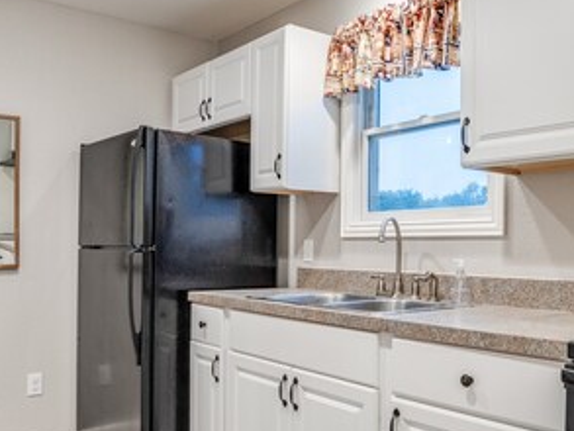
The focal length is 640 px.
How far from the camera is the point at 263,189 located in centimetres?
313

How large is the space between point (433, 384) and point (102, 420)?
86.9 inches

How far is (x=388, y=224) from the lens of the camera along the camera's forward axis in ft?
9.00

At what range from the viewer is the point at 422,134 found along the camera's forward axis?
9.07 feet

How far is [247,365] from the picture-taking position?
2.54m

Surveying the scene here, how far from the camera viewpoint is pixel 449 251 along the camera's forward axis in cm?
251

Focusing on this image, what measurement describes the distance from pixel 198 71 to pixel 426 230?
1.75 m

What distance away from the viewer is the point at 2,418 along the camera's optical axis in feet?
11.4

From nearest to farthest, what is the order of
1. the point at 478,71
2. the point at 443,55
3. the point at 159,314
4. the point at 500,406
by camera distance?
the point at 500,406 < the point at 478,71 < the point at 443,55 < the point at 159,314

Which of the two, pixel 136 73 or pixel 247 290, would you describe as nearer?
pixel 247 290

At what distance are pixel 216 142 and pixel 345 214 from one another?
2.40 ft

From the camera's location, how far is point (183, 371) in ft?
9.86

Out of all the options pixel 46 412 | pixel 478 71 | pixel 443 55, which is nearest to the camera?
pixel 478 71

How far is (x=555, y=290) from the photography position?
206cm

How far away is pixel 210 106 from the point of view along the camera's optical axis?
3.58 meters

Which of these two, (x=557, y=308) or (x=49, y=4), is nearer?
(x=557, y=308)

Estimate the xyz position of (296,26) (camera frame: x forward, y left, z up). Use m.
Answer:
(3.26, -0.06, 0.93)

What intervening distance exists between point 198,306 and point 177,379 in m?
0.37

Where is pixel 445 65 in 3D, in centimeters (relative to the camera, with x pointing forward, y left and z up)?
(247, -62, 58)

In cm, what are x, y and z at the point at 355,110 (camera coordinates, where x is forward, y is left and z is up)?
(305, -34, 49)

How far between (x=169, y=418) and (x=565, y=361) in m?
2.10

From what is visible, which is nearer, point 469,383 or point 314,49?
point 469,383

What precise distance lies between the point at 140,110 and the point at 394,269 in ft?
6.53
